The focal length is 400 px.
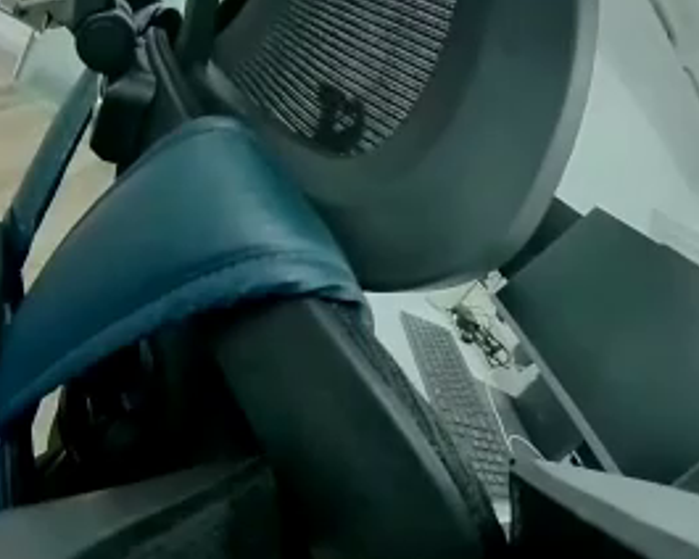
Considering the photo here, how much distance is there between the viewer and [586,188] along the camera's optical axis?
283.3cm

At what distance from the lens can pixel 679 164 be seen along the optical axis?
2830mm

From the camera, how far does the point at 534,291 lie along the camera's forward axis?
0.772m

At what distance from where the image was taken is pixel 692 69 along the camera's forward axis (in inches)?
94.07

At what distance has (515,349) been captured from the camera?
100.6 centimetres

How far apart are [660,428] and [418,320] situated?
0.496 metres

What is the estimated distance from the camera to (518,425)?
69.8 cm

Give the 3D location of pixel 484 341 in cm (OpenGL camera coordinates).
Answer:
(33.7, -15.8, -96.3)

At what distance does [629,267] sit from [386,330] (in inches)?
17.83

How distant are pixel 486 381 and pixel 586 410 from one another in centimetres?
26.3

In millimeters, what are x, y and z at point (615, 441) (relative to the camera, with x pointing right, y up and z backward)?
(367, -231, -465)

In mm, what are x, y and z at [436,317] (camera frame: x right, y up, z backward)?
(202, -90, -911)

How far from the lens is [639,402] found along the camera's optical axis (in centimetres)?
47.0

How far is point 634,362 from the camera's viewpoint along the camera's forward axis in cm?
50.8

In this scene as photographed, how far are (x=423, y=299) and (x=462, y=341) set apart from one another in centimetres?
14.1

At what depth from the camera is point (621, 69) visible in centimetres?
239.4
